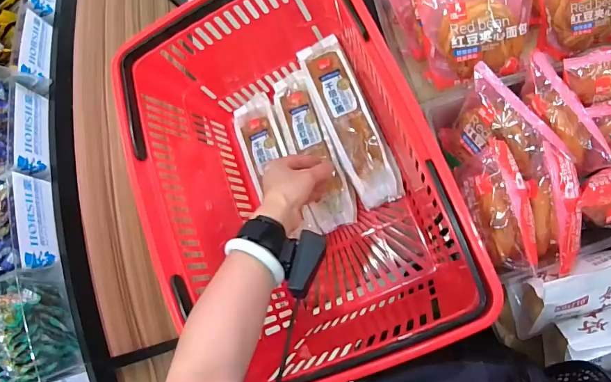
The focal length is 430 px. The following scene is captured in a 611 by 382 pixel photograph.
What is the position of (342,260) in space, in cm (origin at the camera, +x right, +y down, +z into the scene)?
(5.4, 10.4, 63.4)

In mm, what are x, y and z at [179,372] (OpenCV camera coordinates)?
(-108, 148, 323)

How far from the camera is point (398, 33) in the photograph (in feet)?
1.62

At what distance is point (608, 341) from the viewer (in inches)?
11.52

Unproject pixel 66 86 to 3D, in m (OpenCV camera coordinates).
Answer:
(-0.559, -0.234, 0.859)

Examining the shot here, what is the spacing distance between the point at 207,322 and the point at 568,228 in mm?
348

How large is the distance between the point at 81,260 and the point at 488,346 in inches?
29.60

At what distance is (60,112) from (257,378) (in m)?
0.73

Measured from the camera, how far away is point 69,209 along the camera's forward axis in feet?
2.58

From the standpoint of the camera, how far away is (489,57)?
42.0 cm

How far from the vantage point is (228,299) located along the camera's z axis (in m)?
0.39

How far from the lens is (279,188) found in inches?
18.91

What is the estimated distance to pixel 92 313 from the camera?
766 millimetres

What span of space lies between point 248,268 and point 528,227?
27.3 centimetres

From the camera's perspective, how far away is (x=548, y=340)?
0.42 metres

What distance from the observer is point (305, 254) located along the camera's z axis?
453 millimetres
